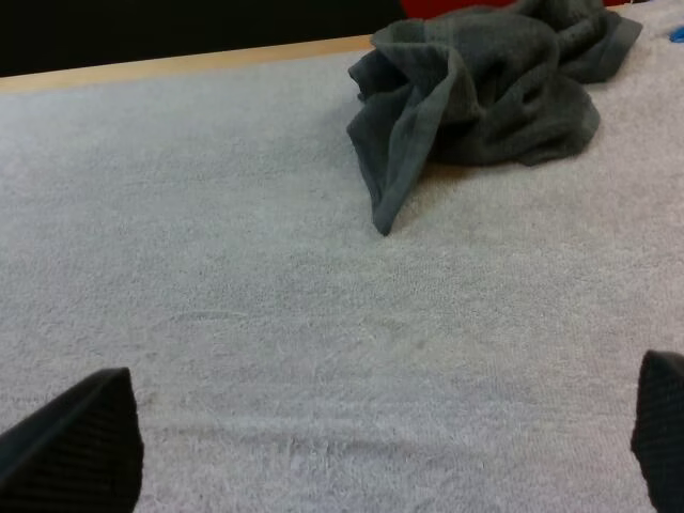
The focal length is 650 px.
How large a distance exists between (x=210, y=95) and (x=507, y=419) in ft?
1.595

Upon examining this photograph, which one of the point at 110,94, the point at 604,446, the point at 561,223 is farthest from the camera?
the point at 110,94

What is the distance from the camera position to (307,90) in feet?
2.136

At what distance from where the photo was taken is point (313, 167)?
0.555 meters

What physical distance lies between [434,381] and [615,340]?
104 millimetres

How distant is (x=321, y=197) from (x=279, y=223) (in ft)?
0.136

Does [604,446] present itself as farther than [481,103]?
No

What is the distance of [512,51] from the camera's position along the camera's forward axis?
48.2 cm

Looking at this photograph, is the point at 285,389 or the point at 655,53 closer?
the point at 285,389

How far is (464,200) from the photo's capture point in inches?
19.03

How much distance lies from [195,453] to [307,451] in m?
0.067

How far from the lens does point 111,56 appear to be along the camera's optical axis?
41.41 inches

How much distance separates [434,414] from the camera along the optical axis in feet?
1.183

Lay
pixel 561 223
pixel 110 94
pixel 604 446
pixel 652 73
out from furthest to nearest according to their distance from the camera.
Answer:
pixel 110 94 > pixel 652 73 > pixel 561 223 > pixel 604 446

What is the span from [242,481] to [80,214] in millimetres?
332

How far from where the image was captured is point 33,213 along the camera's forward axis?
1.964ft

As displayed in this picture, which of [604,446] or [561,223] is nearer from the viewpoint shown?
[604,446]

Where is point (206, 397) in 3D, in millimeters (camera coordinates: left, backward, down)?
(88, -403, 81)

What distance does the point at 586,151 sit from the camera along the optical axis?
49.4 cm

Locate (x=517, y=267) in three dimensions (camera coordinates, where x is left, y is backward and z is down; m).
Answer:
(-0.110, -0.425, 0.001)

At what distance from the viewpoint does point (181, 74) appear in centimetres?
74.3

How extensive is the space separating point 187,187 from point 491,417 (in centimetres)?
34.7

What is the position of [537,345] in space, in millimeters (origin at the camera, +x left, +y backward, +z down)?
(-109, -379, 46)
